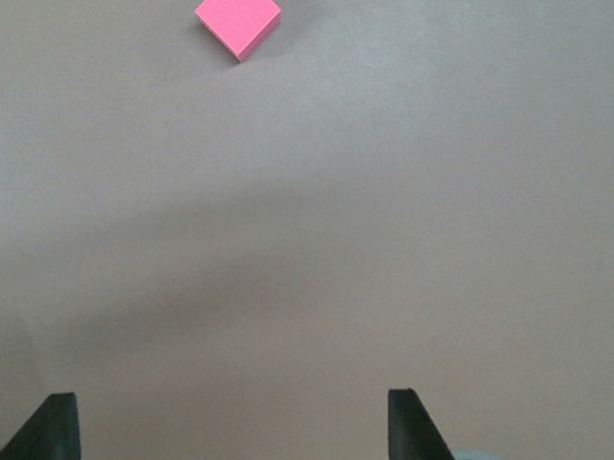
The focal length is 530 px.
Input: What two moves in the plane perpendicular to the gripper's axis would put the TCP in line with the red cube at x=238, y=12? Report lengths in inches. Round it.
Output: left by 1 / up by 8
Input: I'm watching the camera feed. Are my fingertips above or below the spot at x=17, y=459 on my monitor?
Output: above
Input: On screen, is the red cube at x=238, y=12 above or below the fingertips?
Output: above
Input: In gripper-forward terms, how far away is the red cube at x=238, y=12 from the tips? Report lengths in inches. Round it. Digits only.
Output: 14
